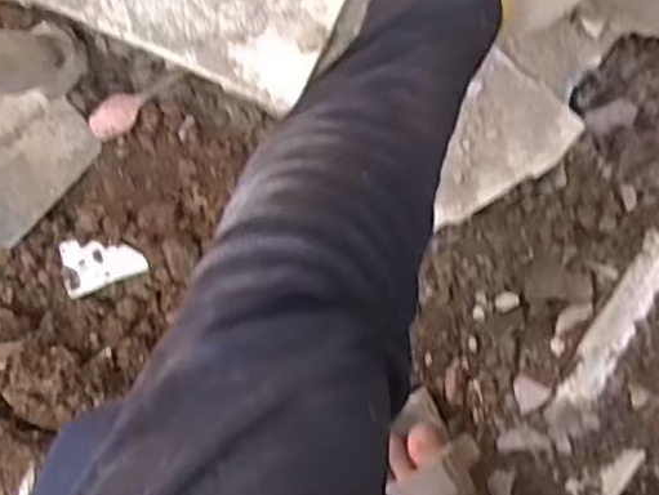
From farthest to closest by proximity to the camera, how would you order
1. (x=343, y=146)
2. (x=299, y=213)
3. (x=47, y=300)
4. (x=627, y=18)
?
1. (x=47, y=300)
2. (x=627, y=18)
3. (x=343, y=146)
4. (x=299, y=213)

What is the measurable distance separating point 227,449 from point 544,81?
51.3 cm

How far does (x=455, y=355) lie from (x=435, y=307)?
1.93 inches

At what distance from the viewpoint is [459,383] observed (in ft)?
2.31

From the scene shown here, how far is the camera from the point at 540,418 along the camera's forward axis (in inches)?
27.52

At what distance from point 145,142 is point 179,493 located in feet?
1.93

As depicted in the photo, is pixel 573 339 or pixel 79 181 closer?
pixel 573 339

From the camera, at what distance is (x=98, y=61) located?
744mm

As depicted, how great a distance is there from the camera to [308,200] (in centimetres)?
28.7

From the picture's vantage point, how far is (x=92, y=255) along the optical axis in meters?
0.76

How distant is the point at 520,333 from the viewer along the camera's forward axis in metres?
0.72

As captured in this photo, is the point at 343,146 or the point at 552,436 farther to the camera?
the point at 552,436

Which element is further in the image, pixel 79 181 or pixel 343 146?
pixel 79 181

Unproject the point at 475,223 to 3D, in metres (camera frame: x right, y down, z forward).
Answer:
(0.132, -0.020, 0.710)

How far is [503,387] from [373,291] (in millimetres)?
455

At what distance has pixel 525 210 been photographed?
69.5cm

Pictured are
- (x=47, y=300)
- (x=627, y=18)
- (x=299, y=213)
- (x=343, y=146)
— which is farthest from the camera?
(x=47, y=300)

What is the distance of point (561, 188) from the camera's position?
0.69 metres

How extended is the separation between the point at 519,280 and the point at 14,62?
47.5cm

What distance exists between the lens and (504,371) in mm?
710

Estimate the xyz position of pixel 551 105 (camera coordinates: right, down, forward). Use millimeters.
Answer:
(177, -112, 637)

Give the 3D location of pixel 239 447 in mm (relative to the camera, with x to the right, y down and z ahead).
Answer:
(-26, 58, 217)

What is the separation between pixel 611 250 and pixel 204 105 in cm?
39.4
